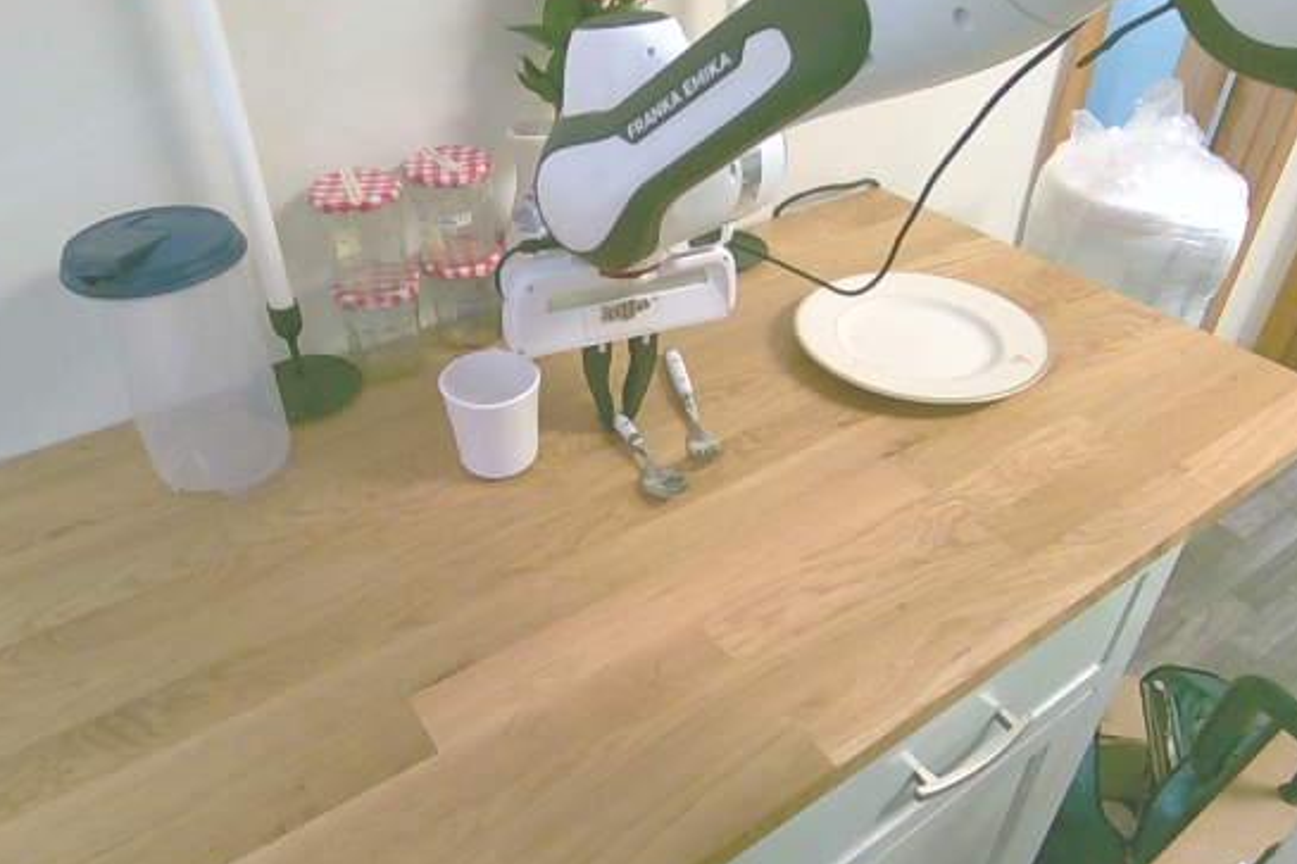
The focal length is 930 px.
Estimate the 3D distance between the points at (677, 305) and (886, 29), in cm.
37.0
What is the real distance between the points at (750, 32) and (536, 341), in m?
0.35
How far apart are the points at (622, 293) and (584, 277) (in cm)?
4.1
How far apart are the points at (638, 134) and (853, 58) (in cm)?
13.0
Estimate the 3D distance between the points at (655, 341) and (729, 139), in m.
0.33
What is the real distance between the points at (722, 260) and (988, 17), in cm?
36.0
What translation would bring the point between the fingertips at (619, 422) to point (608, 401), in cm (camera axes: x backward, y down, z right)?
3.3, -1.9, -1.0
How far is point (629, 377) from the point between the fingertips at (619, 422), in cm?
4.8
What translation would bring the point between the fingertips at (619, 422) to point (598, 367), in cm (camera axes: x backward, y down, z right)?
5.7, -4.6, -1.8
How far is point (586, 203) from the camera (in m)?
0.56
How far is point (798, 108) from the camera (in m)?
0.46
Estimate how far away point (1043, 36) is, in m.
0.43
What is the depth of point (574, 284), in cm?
73.6
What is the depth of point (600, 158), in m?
0.54
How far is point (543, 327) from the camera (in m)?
0.75
